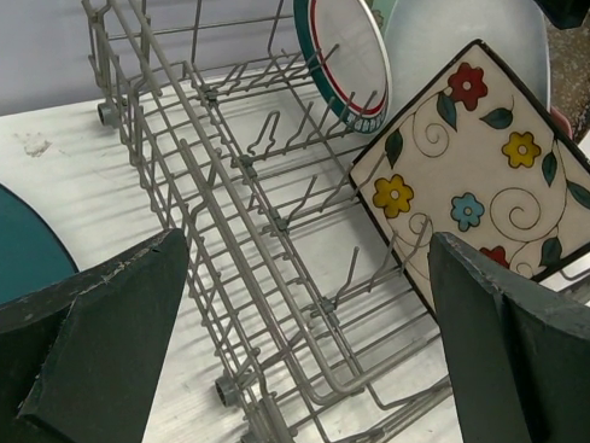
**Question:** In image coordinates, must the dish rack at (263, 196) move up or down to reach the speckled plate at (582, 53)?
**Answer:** up

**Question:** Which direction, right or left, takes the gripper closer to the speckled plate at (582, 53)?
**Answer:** right

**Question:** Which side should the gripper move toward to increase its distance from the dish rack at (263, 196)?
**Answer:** right

